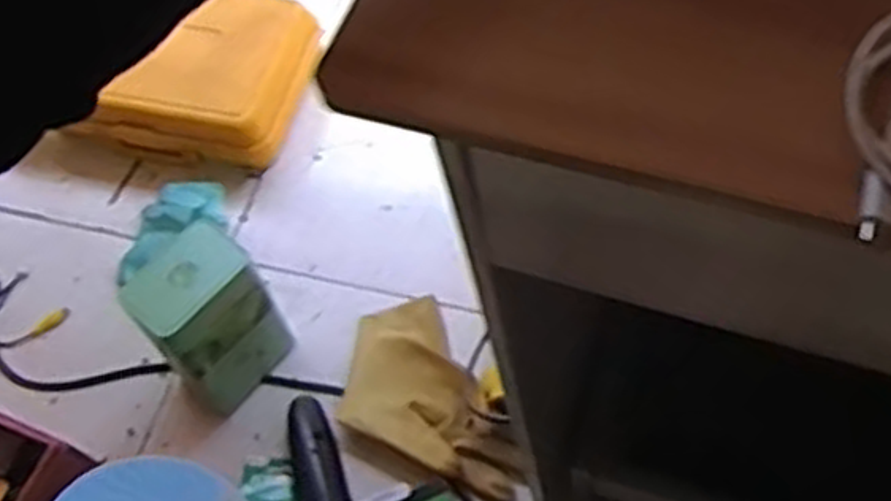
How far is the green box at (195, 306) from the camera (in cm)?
98.7
